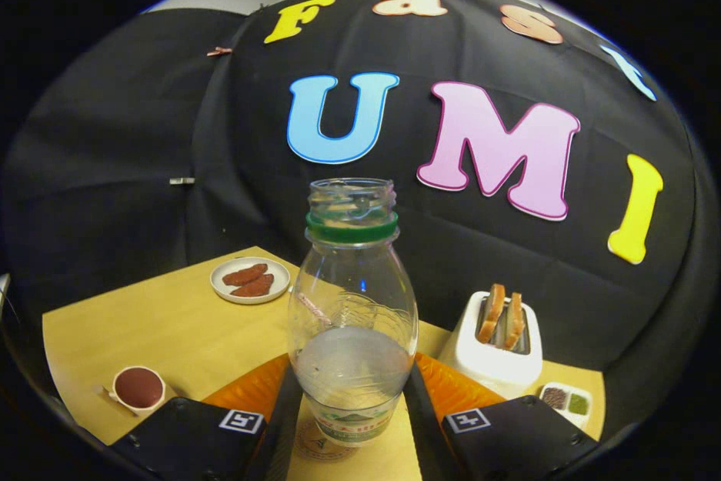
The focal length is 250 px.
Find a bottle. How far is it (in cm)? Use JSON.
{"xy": [351, 305], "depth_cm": 9.0}
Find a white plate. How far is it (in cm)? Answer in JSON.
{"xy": [242, 263], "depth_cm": 66.4}
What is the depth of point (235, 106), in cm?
72.8
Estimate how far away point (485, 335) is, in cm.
26.4
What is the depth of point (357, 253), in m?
0.089
